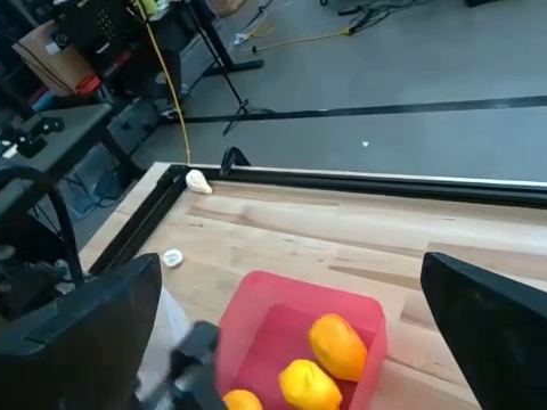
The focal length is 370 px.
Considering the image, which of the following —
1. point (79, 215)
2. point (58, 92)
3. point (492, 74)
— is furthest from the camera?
point (79, 215)

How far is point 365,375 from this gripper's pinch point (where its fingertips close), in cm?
29.5

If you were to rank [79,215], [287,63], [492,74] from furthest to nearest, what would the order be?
1. [287,63]
2. [79,215]
3. [492,74]

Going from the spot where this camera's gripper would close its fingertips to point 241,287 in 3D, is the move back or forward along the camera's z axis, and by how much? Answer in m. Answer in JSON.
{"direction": "forward", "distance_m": 0.360}

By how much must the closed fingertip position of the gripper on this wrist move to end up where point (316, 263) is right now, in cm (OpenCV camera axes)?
(5.3, 6.5, 42.3)

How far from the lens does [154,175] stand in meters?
0.911

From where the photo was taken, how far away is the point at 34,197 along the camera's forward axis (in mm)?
888

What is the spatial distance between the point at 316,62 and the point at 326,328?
2.977m

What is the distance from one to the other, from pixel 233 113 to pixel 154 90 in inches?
31.95

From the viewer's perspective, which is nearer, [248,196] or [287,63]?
[248,196]

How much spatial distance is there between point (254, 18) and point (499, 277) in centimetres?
489.6

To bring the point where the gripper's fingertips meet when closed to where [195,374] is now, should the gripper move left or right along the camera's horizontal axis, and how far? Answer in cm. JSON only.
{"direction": "left", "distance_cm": 5.8}

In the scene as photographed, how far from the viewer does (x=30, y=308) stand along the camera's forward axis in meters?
0.573

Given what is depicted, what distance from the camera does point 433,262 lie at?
0.103 metres

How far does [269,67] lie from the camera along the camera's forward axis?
3.387m

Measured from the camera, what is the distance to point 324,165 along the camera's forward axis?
7.020 ft

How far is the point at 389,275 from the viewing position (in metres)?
0.472

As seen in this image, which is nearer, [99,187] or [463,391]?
[463,391]

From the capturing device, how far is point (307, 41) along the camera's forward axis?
11.196 feet

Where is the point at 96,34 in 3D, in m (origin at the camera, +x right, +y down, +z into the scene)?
(-1.091, -1.047, 2.236)

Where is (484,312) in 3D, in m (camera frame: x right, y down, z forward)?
(0.047, 0.024, 0.083)

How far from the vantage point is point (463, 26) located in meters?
2.502

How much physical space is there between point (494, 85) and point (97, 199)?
106.22 inches

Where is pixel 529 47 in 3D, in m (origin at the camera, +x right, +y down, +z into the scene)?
(1.422, -0.878, 2.077)

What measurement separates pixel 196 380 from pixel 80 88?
2465 mm

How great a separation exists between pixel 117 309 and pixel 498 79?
240.0cm
